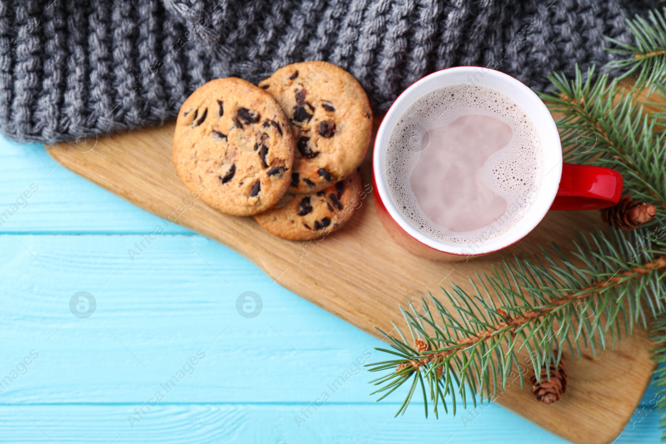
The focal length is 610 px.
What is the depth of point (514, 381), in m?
0.34
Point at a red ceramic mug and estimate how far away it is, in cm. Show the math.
Location: (550, 190)
Edge pixels: (372, 164), (620, 176)
Span in pixels = √((620 - 372)² + (176 - 164)²) = 248 px
True span ≈ 11.5 cm
Distance = focal length × true span / span in pixels = 610 × 11.5 / 248 = 28.3 cm
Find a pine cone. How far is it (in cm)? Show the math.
Location: (629, 214)
Edge pixels: (601, 217), (656, 210)
Span in pixels = √((656 - 601)² + (217 - 210)²) = 55 px
True span ≈ 2.7 cm
Distance = focal length × true span / span in pixels = 610 × 2.7 / 55 = 29.9 cm
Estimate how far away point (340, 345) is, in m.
0.38
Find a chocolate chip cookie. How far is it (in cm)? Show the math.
Location: (234, 146)
Edge pixels: (209, 83), (259, 212)
Span in pixels = √((259 - 209)² + (212 - 83)²) = 138 px
True span ≈ 7.3 cm
Distance = focal length × true span / span in pixels = 610 × 7.3 / 138 = 32.3 cm
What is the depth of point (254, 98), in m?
0.32
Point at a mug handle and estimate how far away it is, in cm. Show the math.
Location: (587, 187)
Edge pixels: (557, 191), (622, 184)
Span in pixels = √((622 - 557)² + (191 - 184)²) = 65 px
True span ≈ 3.0 cm
Distance = focal length × true span / span in pixels = 610 × 3.0 / 65 = 28.2 cm
